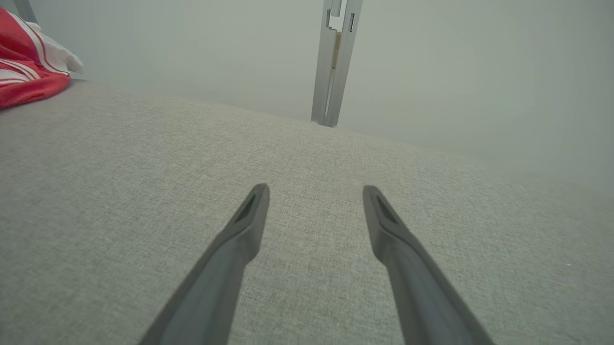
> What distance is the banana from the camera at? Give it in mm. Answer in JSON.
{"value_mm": null}
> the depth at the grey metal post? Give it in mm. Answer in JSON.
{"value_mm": 562}
